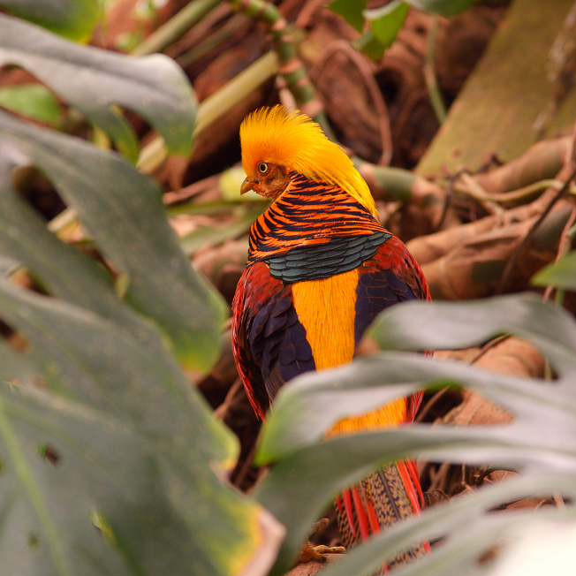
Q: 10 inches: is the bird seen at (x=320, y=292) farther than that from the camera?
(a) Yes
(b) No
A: a
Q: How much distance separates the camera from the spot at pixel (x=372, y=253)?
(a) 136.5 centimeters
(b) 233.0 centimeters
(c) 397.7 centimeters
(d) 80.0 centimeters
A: d
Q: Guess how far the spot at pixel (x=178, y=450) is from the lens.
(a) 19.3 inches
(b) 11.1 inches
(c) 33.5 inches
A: a
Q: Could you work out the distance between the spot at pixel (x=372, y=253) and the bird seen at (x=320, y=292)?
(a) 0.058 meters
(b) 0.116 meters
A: a
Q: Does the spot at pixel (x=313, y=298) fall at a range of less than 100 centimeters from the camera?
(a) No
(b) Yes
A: b
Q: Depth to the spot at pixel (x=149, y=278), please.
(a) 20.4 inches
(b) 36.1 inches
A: a
